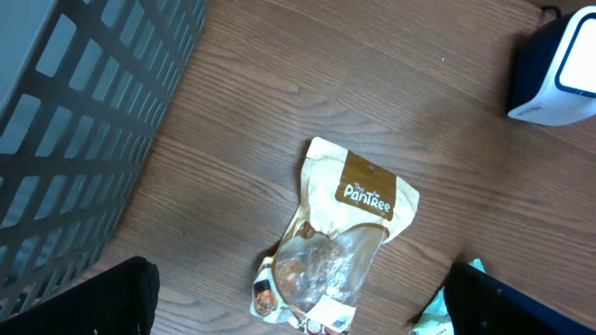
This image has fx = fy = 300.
how far is the white barcode scanner at (553, 82) off the gripper line vertically in the hand cam
Reply in plain English. Just 0.9 cm up.
How far must the arm move sideways so the gripper is aligned with the white barcode scanner at (553, 82)? Reply in plain English. 29.9 cm right to line up with the white barcode scanner at (553, 82).
Does reaching the snack bag at (358, 201) mean moving the hand left or right? Reply in plain English. Right, no doubt.
By how much, and which way, is the grey lattice basket at (96, 52) off to the side of the gripper? Reply in plain English. Roughly 11.0 cm left for the grey lattice basket at (96, 52).
Estimate how much forward motion is left before the fingertips come level with the grey lattice basket at (96, 52). Reply in plain English. Something like 10.3 cm.
In the direction the fingers point, how far is the white barcode scanner at (553, 82) ahead of the jaws? Reply in plain English. 29.0 cm forward.
Guess how far the snack bag at (358, 201) is from the lens. Reply in plain English. Somewhere near 33.1 cm.
